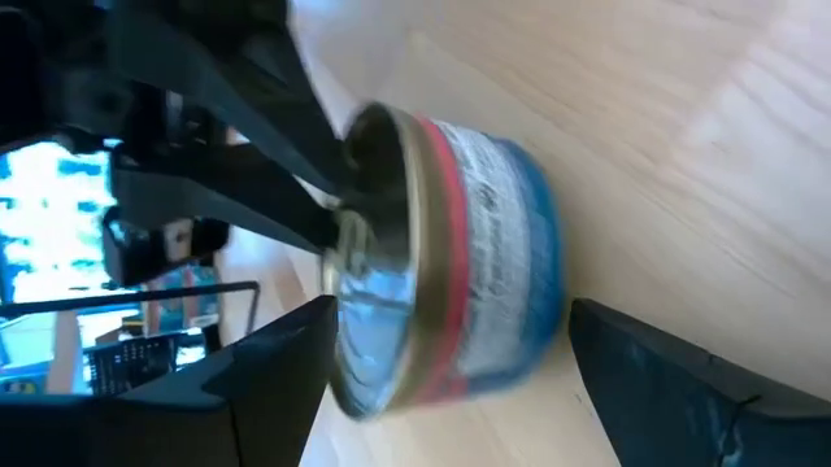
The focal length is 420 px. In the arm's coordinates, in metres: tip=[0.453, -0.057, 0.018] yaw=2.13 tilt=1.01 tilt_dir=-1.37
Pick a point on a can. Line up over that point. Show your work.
Can: at (443, 266)
Going straight down, the gripper lands at: (534, 298)
Offset right in the picture ≈ 0.016 m (as if seen from straight overhead; perspective puts the point's pixel left of the landing spot)
Offset up in the picture ≈ 0.014 m
Picture right, in the arm's axes = (cos(yaw), sin(yaw)) = (cos(2.13), sin(2.13)) = (-0.531, 0.848)
Picture up, in the arm's axes = (-sin(yaw), cos(yaw)) = (-0.848, -0.531)
Move = offset right × picture right + offset up × picture up = 0.016 × (-0.531, 0.848) + 0.014 × (-0.848, -0.531) = (-0.020, 0.006) m
Goal = tip + move = (0.453, -0.057) + (-0.020, 0.006) = (0.433, -0.051) m
Length of the move = √((-0.020)² + 0.006²) = 0.021 m
Lined up before the move (within 0.02 m)? 0.021 ≥ 0.02, so no
